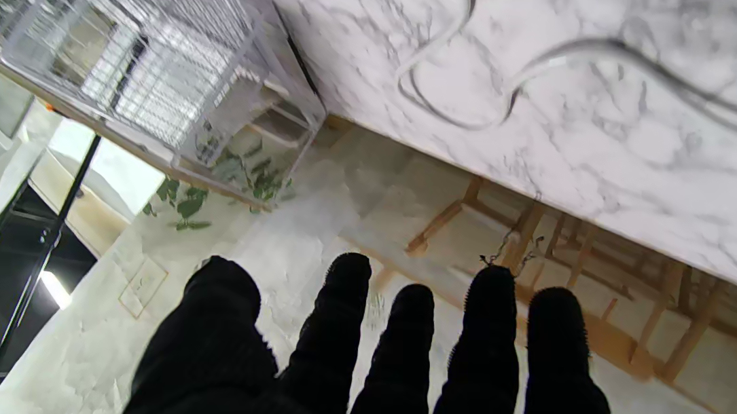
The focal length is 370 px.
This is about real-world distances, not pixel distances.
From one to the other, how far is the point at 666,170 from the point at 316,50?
0.327 meters

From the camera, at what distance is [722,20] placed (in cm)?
14.5

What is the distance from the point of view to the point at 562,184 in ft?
1.180

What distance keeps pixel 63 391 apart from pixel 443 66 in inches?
41.55

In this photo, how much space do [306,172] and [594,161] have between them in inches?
26.18

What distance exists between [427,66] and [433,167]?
1.627ft

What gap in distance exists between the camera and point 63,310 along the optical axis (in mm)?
919

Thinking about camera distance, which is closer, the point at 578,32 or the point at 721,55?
the point at 721,55

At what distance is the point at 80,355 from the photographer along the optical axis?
2.768 ft

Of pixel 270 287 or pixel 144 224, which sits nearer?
pixel 270 287

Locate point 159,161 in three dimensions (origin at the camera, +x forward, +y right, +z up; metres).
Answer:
(0.347, -0.192, 0.041)

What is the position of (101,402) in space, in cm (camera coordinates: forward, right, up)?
(77.2, -57.5, -42.0)

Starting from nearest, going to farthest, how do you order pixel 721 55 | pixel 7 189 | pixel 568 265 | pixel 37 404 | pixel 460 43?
1. pixel 721 55
2. pixel 460 43
3. pixel 568 265
4. pixel 37 404
5. pixel 7 189

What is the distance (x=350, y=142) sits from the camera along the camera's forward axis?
88.0 cm

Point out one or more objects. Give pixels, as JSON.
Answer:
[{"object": "cable", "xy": [558, 60]}]

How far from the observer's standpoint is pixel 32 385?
2.791ft

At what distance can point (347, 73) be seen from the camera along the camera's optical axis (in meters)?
0.408

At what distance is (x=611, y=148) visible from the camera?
0.261 metres
